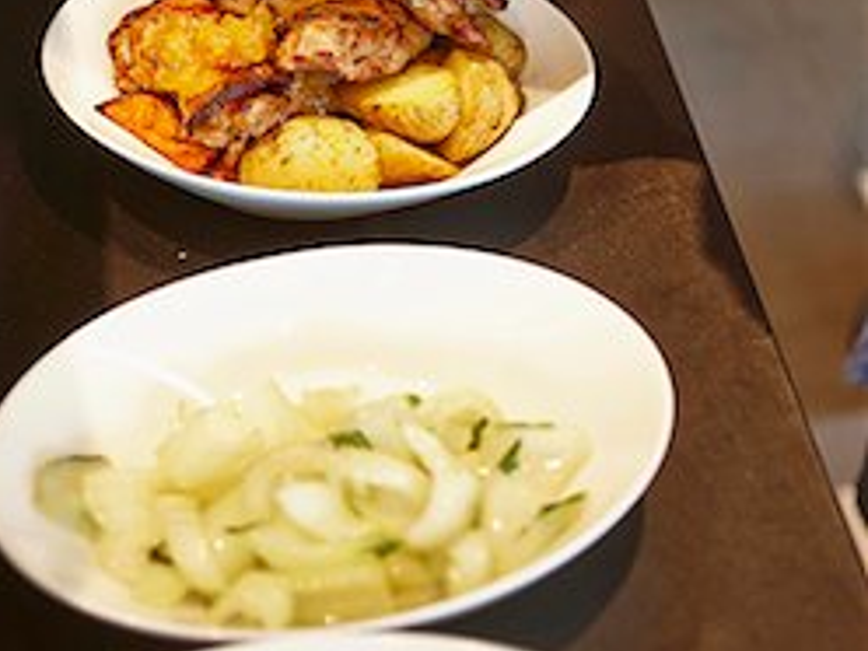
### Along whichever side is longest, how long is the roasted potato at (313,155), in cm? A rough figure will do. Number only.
6

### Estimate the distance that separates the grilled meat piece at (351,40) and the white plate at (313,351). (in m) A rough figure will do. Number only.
0.15

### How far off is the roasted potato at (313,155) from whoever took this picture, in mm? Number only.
1402

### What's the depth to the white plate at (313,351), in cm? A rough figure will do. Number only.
134

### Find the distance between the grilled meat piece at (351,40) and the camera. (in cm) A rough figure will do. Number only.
142

